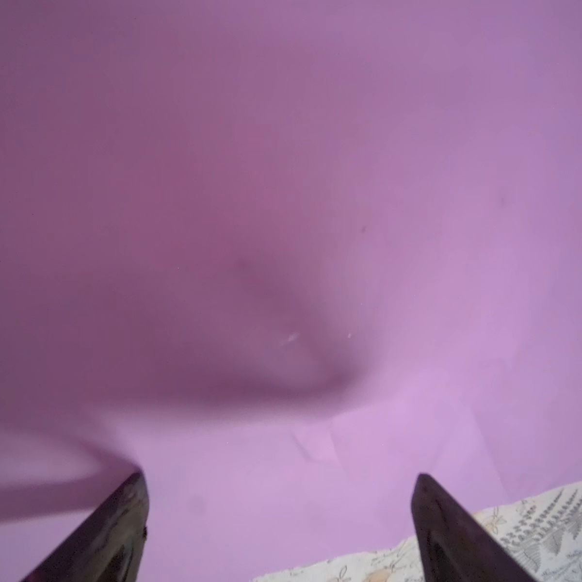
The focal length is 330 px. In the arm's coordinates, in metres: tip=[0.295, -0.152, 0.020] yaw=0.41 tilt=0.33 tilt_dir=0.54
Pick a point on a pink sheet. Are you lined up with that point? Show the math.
Pink sheet: pixel (293, 253)
Where the gripper would land: (264, 453)
Gap right in the picture ≈ 0.008 m
Gap up in the picture ≈ 0.063 m
Picture right, in the arm's axes = (cos(yaw), sin(yaw)) = (cos(0.41), sin(0.41)) = (0.917, 0.399)
Picture up, in the arm's axes = (-sin(yaw), cos(yaw)) = (-0.399, 0.917)
Move = gap right × picture right + gap up × picture up = 0.008 × (0.917, 0.399) + 0.063 × (-0.399, 0.917) = (-0.018, 0.061) m
New position = tip + move = (0.295, -0.152) + (-0.018, 0.061) = (0.277, -0.091) m
Distance to move = √((-0.018)² + 0.061²) = 0.064 m
Lined up (within 0.02 m)? 0.064 ≥ 0.02, so no
